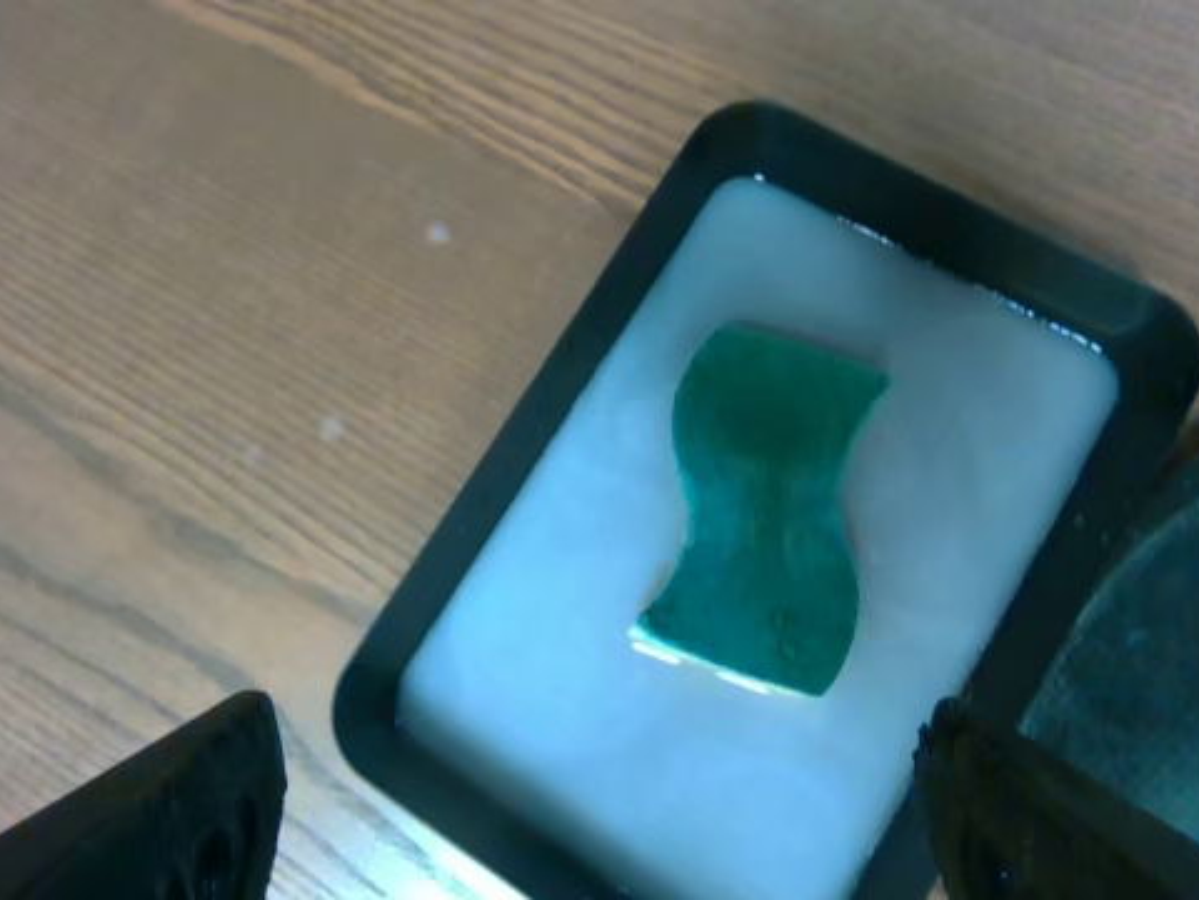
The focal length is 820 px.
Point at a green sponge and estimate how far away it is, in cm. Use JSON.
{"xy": [753, 611], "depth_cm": 26.2}
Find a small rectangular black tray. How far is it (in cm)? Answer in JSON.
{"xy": [763, 141], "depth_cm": 29.7}
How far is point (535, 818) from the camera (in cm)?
28.2
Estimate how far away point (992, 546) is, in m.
0.286
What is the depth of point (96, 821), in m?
0.063
